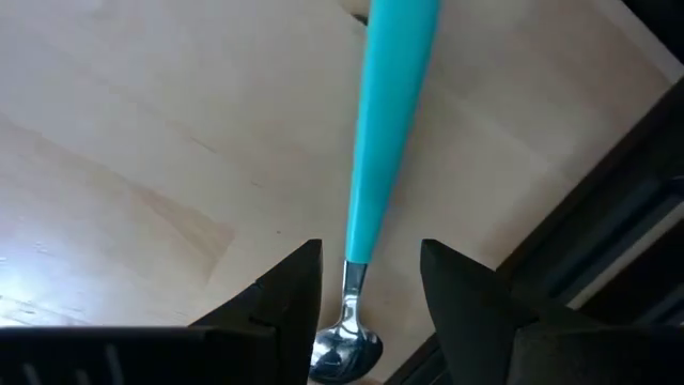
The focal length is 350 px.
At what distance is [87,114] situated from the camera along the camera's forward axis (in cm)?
11.8

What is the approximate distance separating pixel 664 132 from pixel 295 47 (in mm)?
133

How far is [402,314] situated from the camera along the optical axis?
0.546 ft

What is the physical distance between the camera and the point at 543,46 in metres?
0.121

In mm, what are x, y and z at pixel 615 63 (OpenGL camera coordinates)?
(99, 48, -125)

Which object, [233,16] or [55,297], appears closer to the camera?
[233,16]

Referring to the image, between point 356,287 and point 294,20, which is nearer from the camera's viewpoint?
point 294,20

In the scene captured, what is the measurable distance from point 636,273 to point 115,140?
0.723 feet

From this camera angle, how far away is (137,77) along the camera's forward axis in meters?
0.114

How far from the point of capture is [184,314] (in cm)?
15.7

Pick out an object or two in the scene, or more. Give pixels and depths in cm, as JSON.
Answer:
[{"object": "teal-handled silver spoon", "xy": [390, 128], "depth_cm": 11.8}]

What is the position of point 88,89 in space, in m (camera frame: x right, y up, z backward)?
(-0.086, 0.035, -0.114)

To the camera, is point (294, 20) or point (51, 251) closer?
point (294, 20)

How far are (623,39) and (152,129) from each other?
0.170m

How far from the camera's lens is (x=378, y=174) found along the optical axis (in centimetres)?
12.6

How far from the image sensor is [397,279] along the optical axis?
0.157 metres

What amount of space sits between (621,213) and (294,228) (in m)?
0.130

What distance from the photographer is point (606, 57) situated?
0.124m
